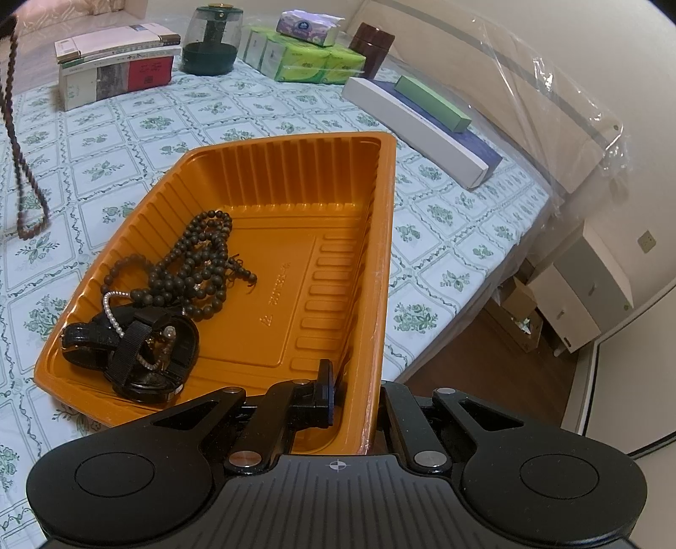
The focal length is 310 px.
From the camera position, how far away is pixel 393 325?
307mm

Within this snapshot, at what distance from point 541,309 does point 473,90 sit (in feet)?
3.56

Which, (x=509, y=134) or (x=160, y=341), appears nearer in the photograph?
(x=160, y=341)

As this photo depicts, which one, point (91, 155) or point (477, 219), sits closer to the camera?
point (91, 155)

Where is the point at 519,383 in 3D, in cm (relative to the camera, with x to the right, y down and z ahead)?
(72.4, 35.9, 107.0)

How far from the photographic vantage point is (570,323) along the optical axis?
111.7 cm

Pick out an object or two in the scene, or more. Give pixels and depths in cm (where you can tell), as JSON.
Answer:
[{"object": "floral bedsheet", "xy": [127, 127], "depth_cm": 33.6}, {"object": "small white pearl string", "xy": [107, 303]}, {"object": "orange ribbed plastic tray", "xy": [296, 161], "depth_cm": 24.1}]

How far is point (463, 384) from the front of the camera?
38.40 inches

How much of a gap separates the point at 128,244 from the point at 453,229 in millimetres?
418

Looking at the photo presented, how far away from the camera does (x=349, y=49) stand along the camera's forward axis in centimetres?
66.1

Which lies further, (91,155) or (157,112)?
(157,112)

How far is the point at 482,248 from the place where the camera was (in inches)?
17.40

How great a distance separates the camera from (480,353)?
1.08 meters

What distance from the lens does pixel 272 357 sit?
177 millimetres

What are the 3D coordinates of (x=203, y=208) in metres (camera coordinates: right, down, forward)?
(-0.130, -0.082, 0.281)

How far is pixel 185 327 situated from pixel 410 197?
381mm

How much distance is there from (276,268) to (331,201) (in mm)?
77

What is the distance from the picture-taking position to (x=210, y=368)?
6.86 inches
